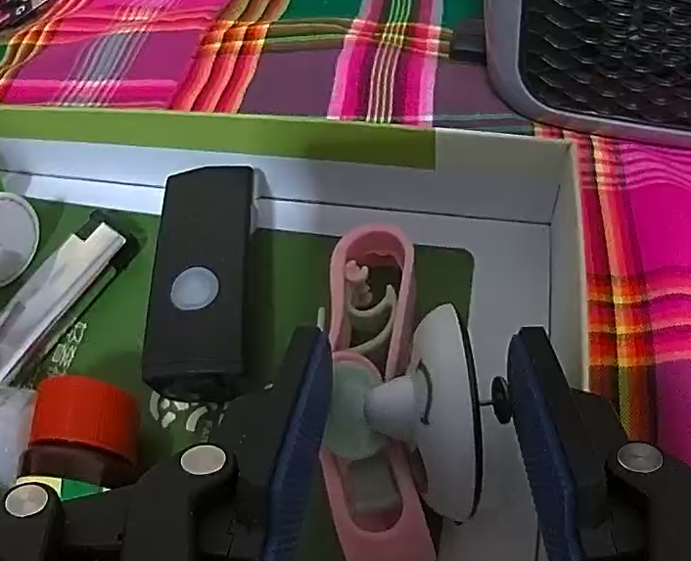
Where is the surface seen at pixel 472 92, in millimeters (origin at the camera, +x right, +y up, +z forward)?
(46, 68, 208)

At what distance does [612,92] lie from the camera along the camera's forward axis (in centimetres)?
16.7

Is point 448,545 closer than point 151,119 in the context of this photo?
Yes

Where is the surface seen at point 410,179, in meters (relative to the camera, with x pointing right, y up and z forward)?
(0.018, 0.029, 0.169)

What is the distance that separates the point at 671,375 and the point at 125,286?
160mm

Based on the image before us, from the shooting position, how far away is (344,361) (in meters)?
0.134

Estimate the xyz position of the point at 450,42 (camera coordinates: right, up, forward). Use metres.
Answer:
(0.042, 0.097, 0.231)

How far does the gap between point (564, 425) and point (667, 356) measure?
7.8cm

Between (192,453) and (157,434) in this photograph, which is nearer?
(192,453)

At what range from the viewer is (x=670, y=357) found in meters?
0.145

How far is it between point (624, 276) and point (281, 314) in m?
0.099

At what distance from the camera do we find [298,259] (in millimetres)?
178

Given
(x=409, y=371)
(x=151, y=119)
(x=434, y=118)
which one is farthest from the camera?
(x=434, y=118)

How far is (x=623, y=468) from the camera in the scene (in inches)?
2.99

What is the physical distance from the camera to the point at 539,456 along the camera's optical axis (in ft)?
0.296

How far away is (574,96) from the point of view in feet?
0.567

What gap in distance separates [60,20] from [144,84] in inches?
4.01

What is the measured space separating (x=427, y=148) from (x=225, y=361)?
7.7 centimetres

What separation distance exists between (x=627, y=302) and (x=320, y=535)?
10.3 cm

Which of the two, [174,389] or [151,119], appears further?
[151,119]

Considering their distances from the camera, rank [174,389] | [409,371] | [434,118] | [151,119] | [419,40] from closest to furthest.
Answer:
[409,371]
[174,389]
[151,119]
[434,118]
[419,40]

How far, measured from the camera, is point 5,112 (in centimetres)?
18.6

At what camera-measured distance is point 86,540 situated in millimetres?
74
